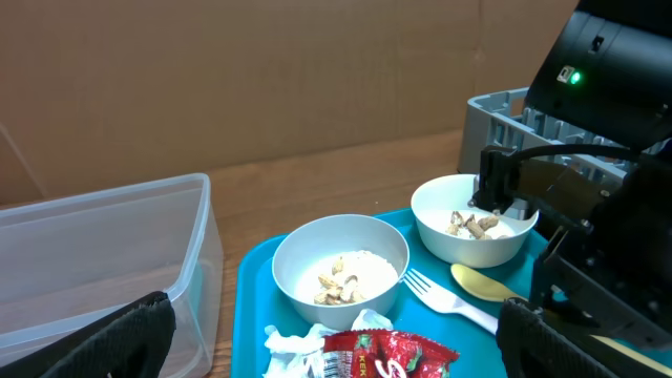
- How far across, left or right, is the pale yellow plastic spoon near (479, 285) from the jaws (cm)?
- 12.8 centimetres to the right
- Give me the side offset to the red wrapper near (372, 353), measured from the fingertips. I need it in cm.
- 2.1 centimetres to the right
- Hey, is the small white bowl near (337, 234) within 20 centimetres of your fingertips right now? Return a boolean.
- false
- Up or down from the gripper's aim in the wrist cam: how far to the red wrapper near (372, 353) (cm)?
- 9.6 centimetres down
